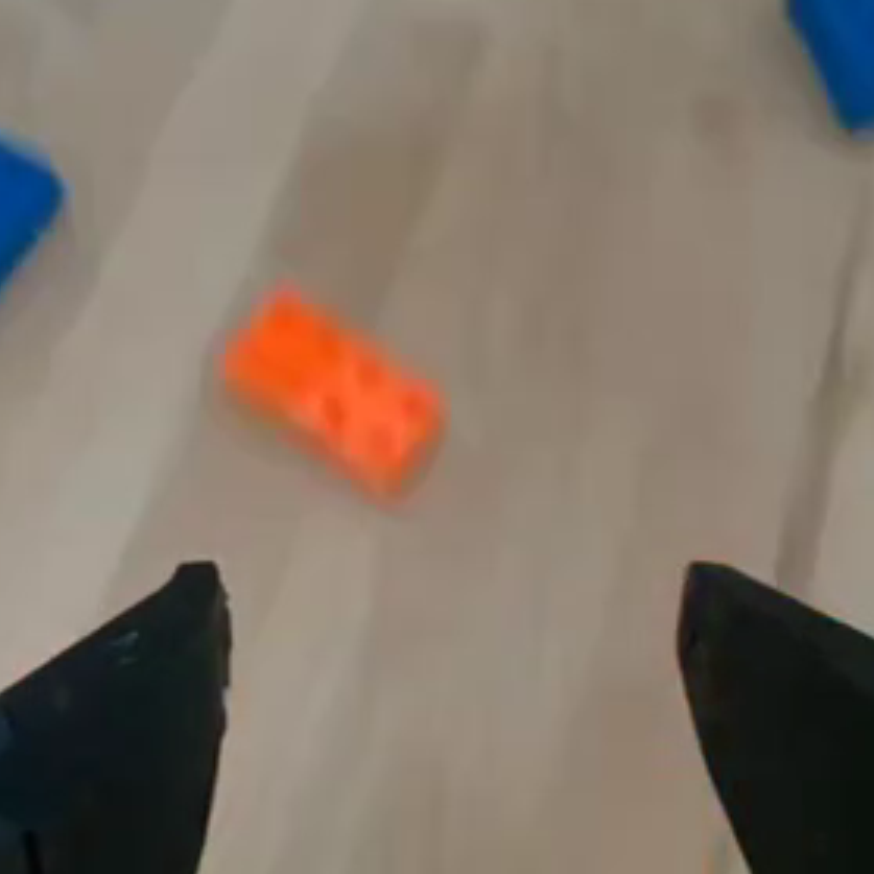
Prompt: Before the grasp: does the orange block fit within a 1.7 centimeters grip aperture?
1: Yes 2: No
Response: 2: No

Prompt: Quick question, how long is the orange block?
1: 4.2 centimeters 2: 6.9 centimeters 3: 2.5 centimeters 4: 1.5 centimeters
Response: 2: 6.9 centimeters

